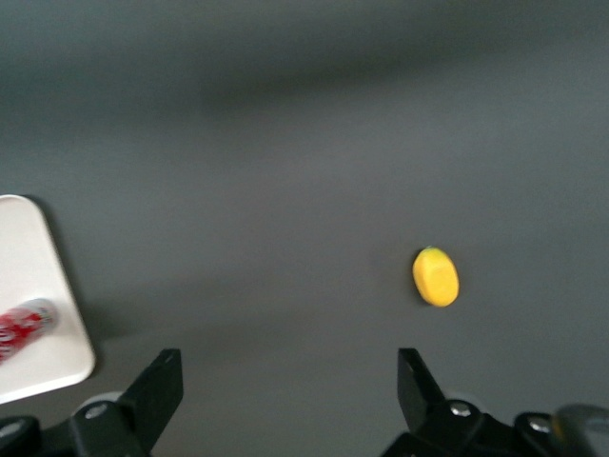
<question>depth check: the point at (84, 427) beyond the point at (261, 25)? Reply YES or NO.</question>
<answer>NO</answer>
<question>What is the true 3D distance from the point at (545, 273) to the lemon at (435, 277)?</question>
<answer>Roughly 0.201 m in a straight line.</answer>
<question>Which sits closer to the camera, the point at (124, 62) or the point at (545, 273), in this frame?</question>
<answer>Going with the point at (124, 62).</answer>
<question>What's the z-distance of the lemon at (435, 277) from the camera?</question>
<answer>Looks like 0.483 m.</answer>
<question>Compute the depth of the point at (57, 188) in camera coordinates.</question>
<answer>Approximately 0.456 m.</answer>
